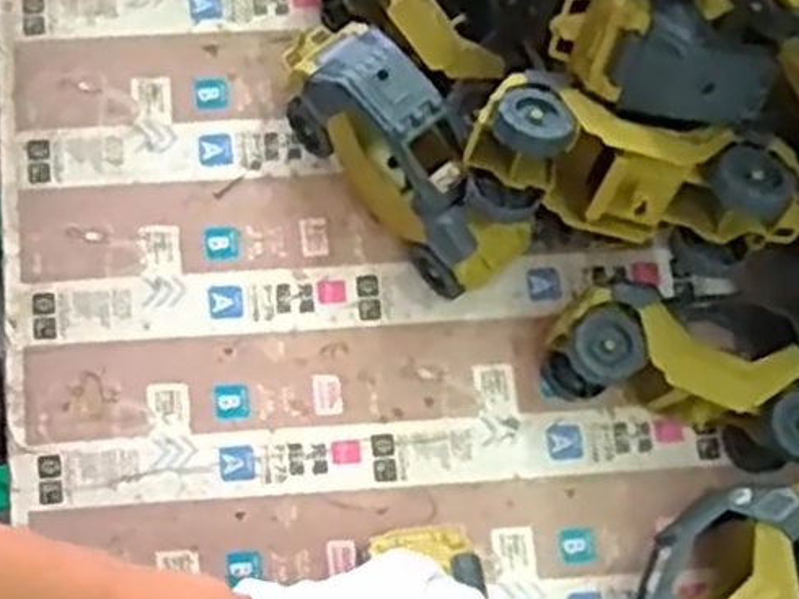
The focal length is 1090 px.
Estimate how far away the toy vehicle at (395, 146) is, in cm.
60.7
